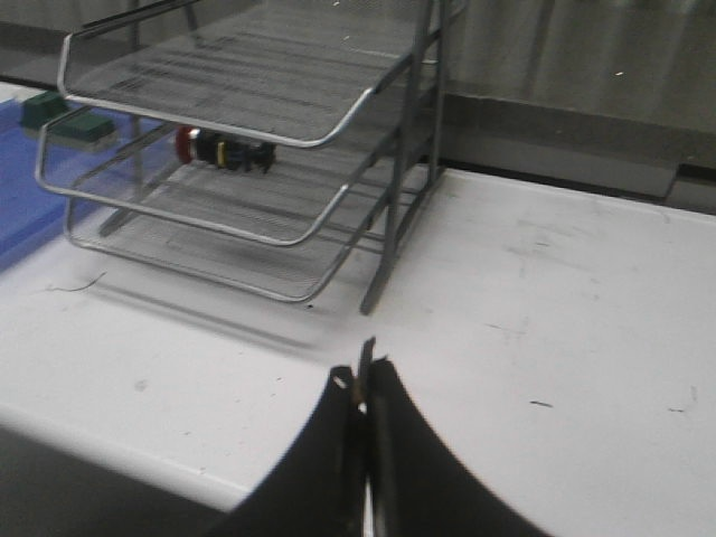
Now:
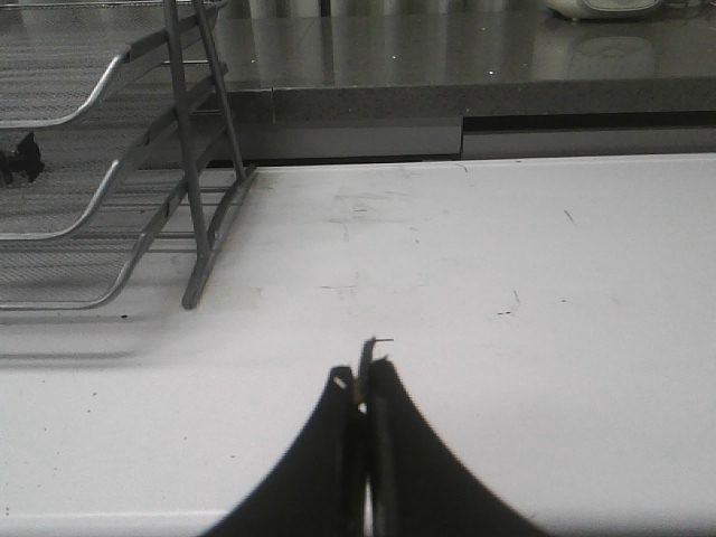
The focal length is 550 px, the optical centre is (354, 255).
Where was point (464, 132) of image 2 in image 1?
[678, 177]
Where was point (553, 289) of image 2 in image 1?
out of view
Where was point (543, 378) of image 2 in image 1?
[704, 503]
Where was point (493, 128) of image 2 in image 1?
[714, 180]
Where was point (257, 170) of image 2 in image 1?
[446, 172]
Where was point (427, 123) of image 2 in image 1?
[639, 161]
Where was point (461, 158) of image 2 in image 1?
[664, 203]
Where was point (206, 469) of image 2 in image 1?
hidden
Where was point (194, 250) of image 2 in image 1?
[376, 251]
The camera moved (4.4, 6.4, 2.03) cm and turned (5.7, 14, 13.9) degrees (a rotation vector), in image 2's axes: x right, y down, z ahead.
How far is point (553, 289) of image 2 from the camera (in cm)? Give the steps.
Same point in image 1: out of view, so can't triangulate
Depth ~ 44.3 cm
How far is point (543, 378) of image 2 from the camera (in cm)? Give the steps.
Same point in image 1: (704, 503)
Lens distortion: small
Without the rotation = (704, 503) rotated by (-5.7, -14, -13.9) degrees = (597, 465)
Parallax in y = 465 - 378 = 87 px
Pixels from centre = 465 - 255 = 210 px
Depth = (focal length * move down - pixels from centre * move ahead) / parallax = (550 * 6.4 - 210 * 2.03) / 87 = (3520 - 426.3) / 87 = 3093.7 / 87 = 35.6 cm
